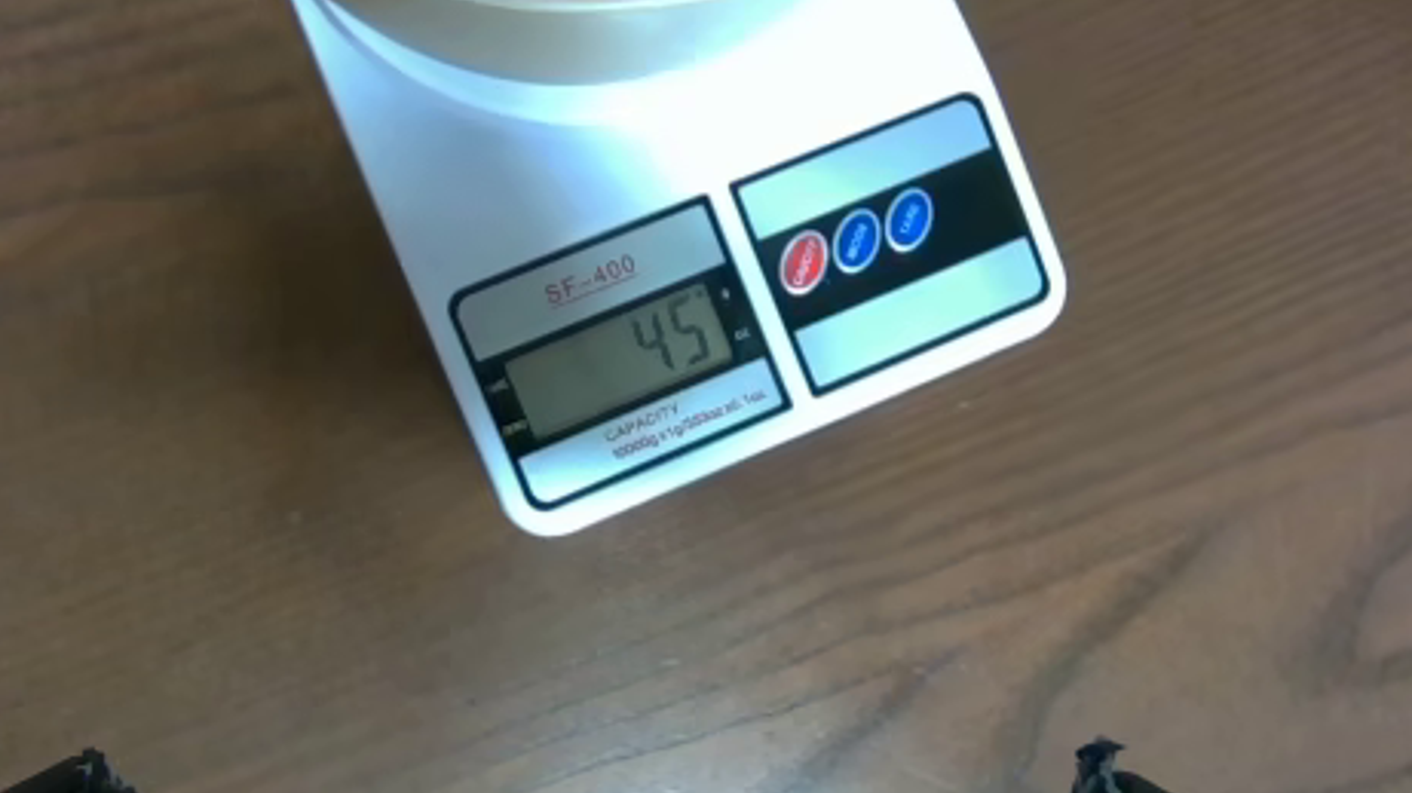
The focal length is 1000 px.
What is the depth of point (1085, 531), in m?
0.255
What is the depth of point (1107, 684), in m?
0.251
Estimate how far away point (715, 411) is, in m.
0.237
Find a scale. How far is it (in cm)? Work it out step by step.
Position in the image: (724, 243)
Edges: (399, 262), (965, 28)
Span in the image = sqrt((965 - 399)^2 + (262 - 28)^2) = 612 px
Real span: about 15.0 cm
Depth = focal length * real span / span in the image = 1000 * 15.0 / 612 = 24.5 cm
